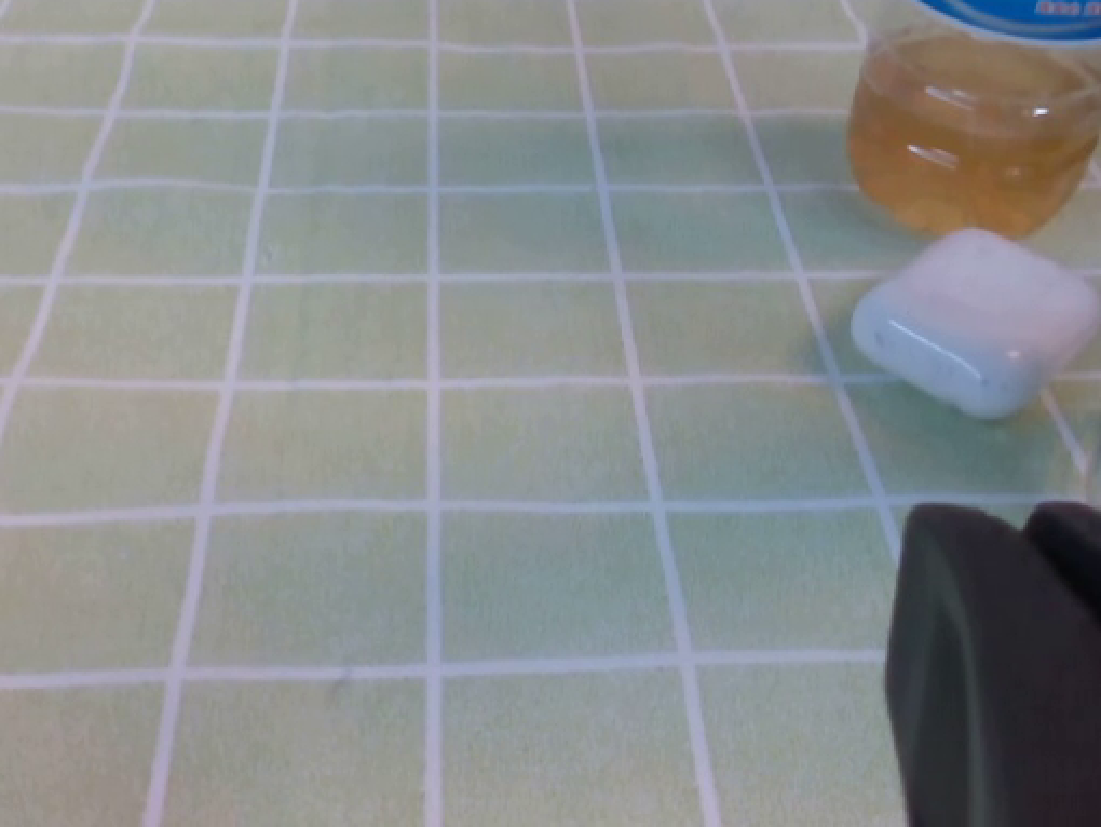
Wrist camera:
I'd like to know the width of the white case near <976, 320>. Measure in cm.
4.2
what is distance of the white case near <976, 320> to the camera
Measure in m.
0.300
